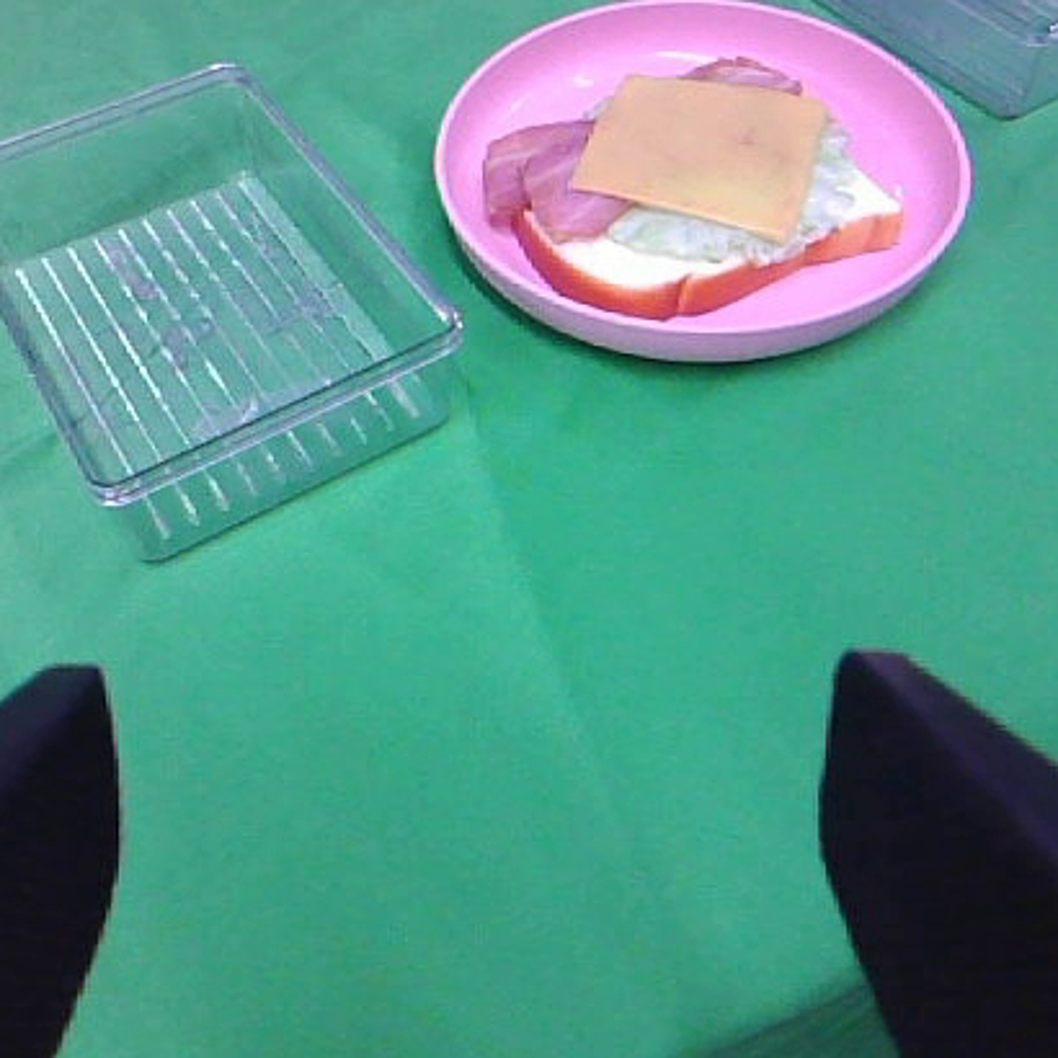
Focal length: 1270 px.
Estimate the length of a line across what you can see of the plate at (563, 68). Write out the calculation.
Real size ≈ 20.8 cm
Edges: (437, 179), (971, 179)
Apparent size = 971 − 437 = 534 px
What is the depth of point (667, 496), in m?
0.439
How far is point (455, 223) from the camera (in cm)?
49.3
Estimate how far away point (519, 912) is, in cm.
35.1
